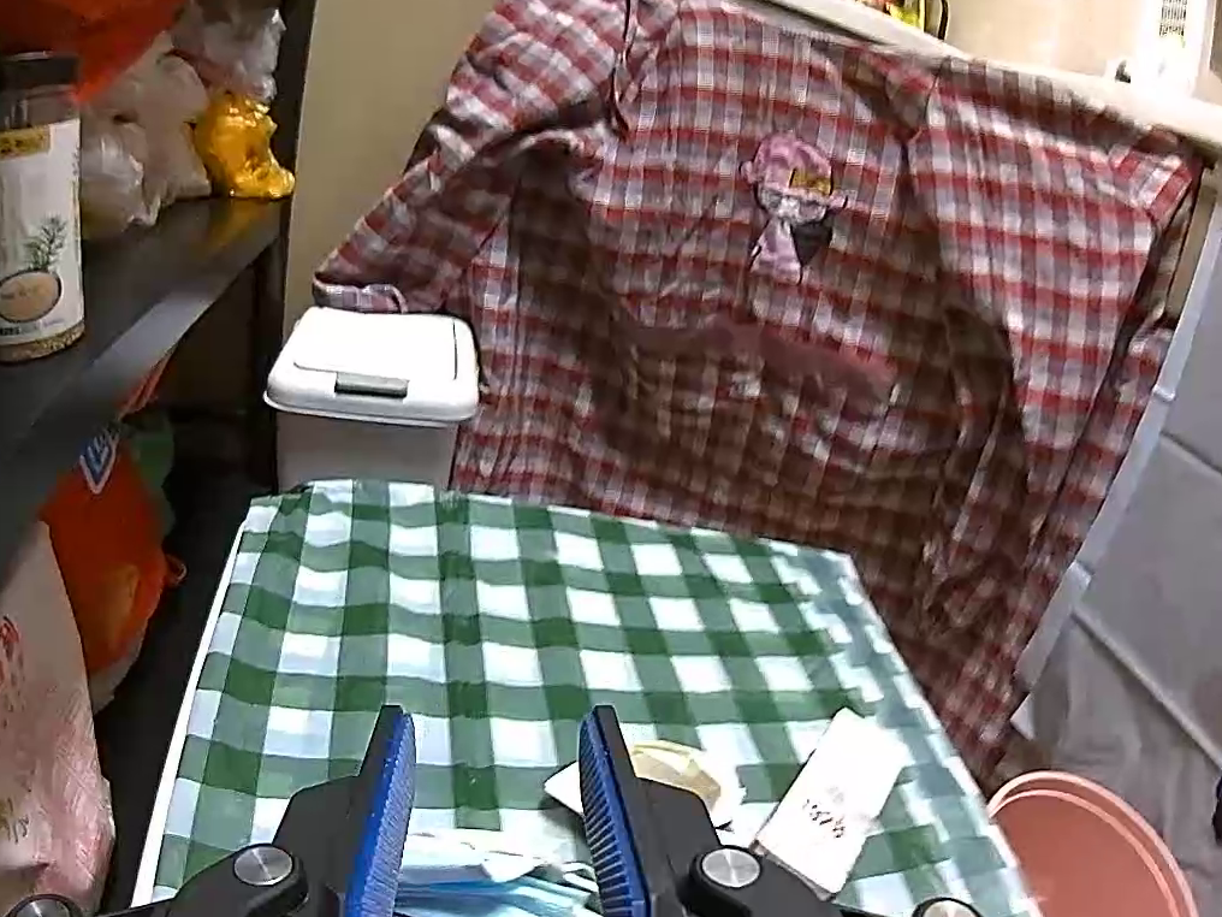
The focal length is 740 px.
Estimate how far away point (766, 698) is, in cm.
43.1
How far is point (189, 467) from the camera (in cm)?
87.8
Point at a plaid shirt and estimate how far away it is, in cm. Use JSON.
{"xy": [776, 280], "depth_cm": 70.9}
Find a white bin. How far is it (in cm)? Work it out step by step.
Pixel: (375, 395)
Edges: (266, 398), (476, 396)
Size in the image = √((476 - 266)² + (398 - 396)²) = 210 px
Physical size ≈ 18.9 cm
Depth = focal length · physical size / size in the image = 740 · 18.9 / 210 = 66.6 cm
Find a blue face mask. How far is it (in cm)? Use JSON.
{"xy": [469, 889], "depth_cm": 27.2}
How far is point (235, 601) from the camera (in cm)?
41.4
